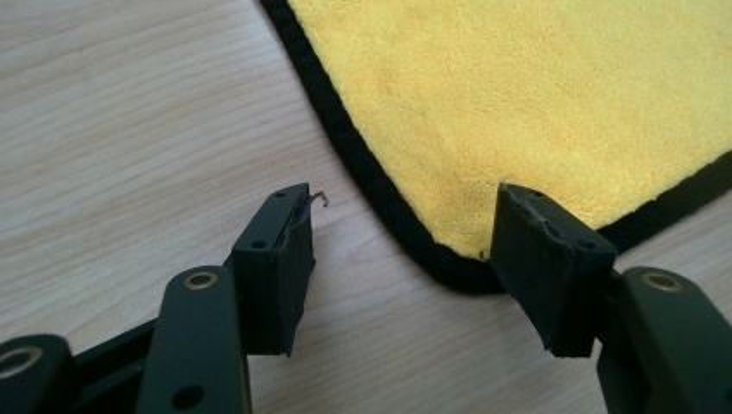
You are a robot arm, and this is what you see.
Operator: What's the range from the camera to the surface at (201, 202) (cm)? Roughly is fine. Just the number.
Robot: 12
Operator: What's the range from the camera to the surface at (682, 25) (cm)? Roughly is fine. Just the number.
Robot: 16
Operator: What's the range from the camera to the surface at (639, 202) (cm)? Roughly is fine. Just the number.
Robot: 12
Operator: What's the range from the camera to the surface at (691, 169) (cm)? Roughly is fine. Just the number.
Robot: 13
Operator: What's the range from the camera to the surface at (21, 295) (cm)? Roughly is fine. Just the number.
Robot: 10
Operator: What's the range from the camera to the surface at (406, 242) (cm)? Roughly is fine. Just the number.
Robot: 11
